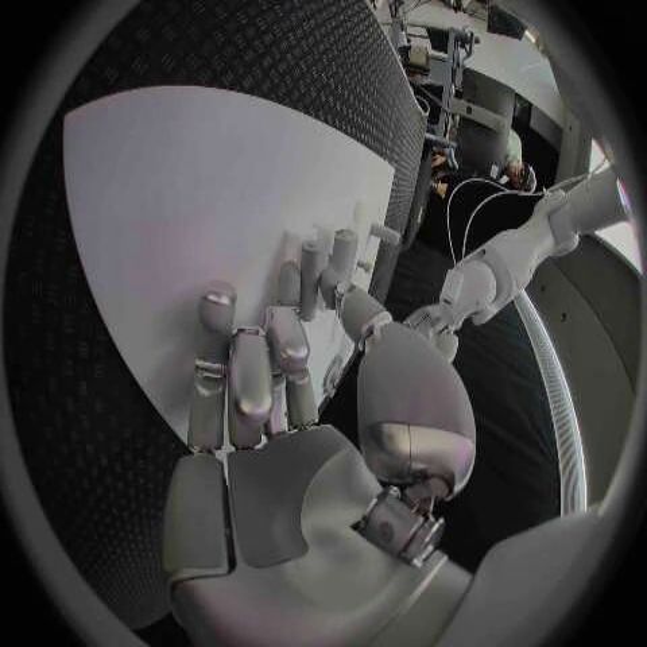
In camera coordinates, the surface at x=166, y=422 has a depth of 8.5 centimeters.
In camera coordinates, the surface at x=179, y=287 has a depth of 7.4 centimeters.
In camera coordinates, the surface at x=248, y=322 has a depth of 12.4 centimeters.
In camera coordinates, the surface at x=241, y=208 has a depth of 8.8 centimeters.
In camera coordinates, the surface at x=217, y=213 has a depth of 7.7 centimeters.
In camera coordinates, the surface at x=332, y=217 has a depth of 16.5 centimeters.
